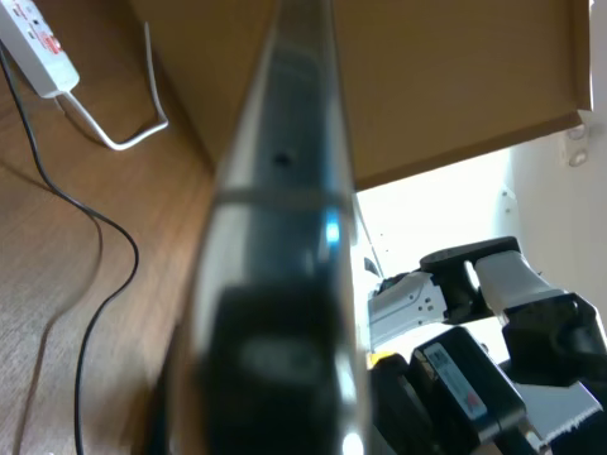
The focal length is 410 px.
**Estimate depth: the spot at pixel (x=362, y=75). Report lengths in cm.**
83.2cm.

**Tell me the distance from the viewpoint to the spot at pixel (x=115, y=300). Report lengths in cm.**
45.4cm.

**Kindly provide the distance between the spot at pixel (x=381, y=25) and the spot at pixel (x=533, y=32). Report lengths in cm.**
29.1cm.

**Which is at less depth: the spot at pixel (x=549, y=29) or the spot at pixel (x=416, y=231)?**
The spot at pixel (x=549, y=29).

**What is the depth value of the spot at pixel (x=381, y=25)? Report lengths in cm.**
78.0cm.

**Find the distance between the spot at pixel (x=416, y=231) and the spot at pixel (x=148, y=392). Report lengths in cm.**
292.9cm.

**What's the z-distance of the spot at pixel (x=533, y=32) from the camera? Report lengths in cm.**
77.5cm.

